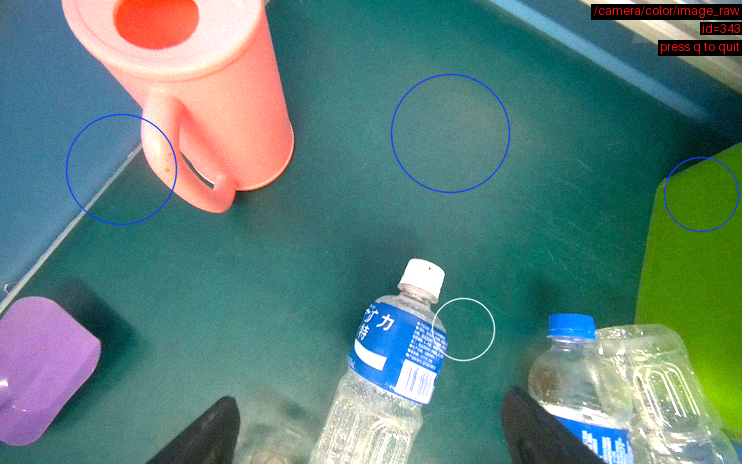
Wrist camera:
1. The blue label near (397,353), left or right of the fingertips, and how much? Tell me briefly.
2.1 centimetres to the right, approximately.
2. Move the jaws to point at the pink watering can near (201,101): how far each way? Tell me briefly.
About 8.6 centimetres to the left and 9.2 centimetres up.
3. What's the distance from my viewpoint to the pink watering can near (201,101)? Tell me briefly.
13.9 centimetres.
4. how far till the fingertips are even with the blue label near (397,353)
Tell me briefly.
Approx. 5.8 centimetres.
